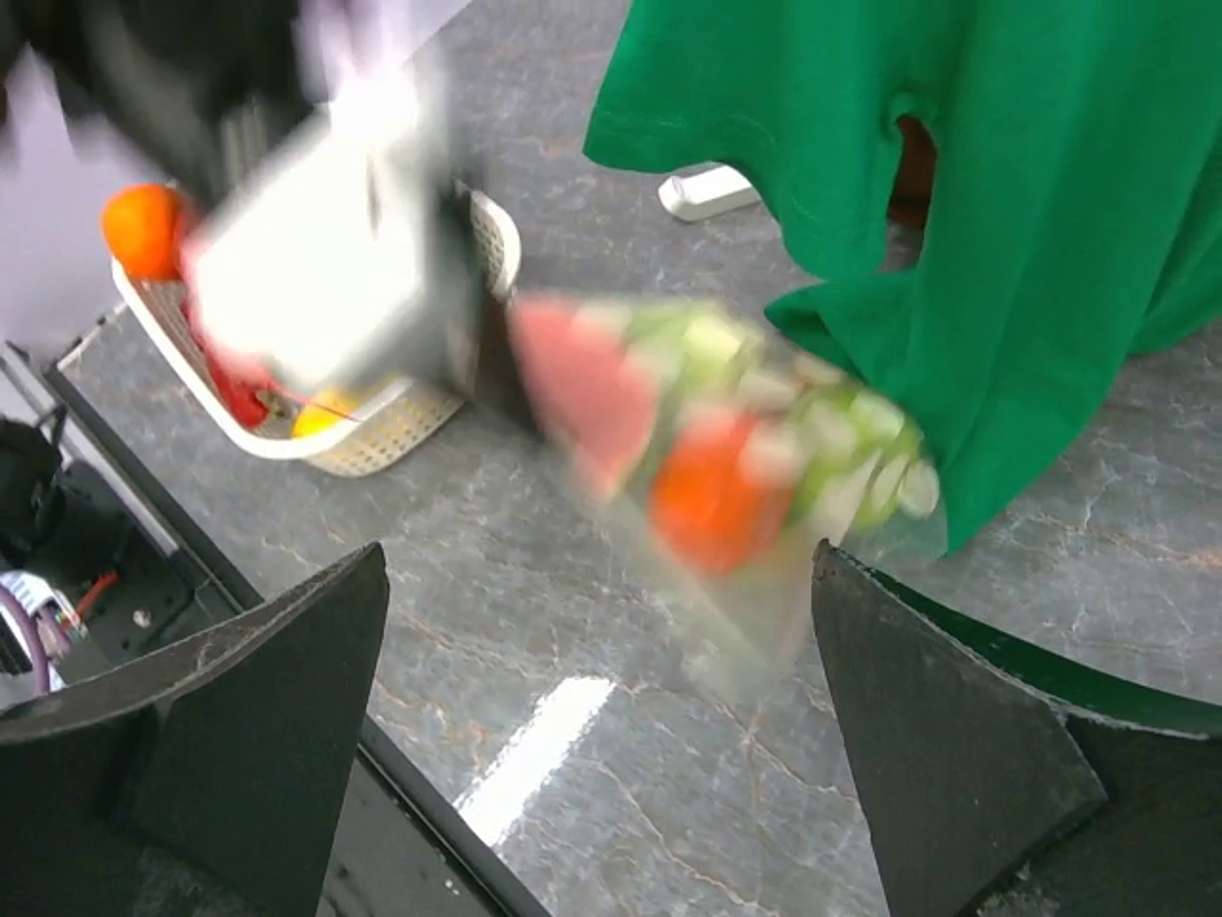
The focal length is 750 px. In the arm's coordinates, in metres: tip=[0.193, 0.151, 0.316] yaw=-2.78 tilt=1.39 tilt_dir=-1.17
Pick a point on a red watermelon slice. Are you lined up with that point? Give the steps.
Red watermelon slice: pixel (592, 396)
Going straight down, the gripper lands at: (732, 766)
Error right in the picture ≈ -0.029 m
Error up in the picture ≈ 0.117 m
Picture right, in the arm's axes = (cos(yaw), sin(yaw)) = (cos(-2.78), sin(-2.78)) = (-0.935, -0.354)
Picture up, in the arm's axes = (-sin(yaw), cos(yaw)) = (0.354, -0.935)
Move = error right × picture right + error up × picture up = -0.029 × (-0.935, -0.354) + 0.117 × (0.354, -0.935) = (0.069, -0.099) m
Goal = tip + move = (0.193, 0.151) + (0.069, -0.099) = (0.262, 0.052) m
Length of the move = √(0.069² + (-0.099)²) = 0.121 m
Lined up (within 0.02 m)? 0.121 ≥ 0.02, so no
